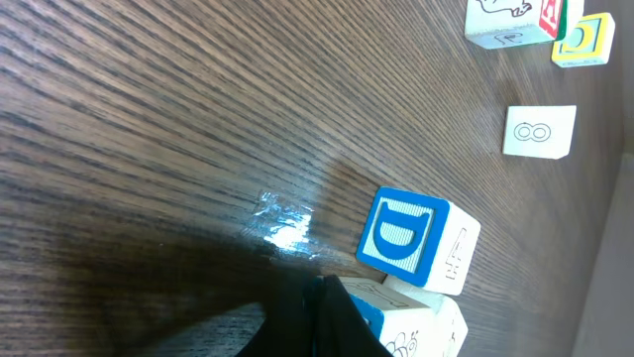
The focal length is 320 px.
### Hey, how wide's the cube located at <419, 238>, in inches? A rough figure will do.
I'd say 1 in.

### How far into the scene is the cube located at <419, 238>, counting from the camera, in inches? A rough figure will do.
Approximately 4 in.

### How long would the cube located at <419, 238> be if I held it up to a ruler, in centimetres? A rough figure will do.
Best guess, 4 cm.

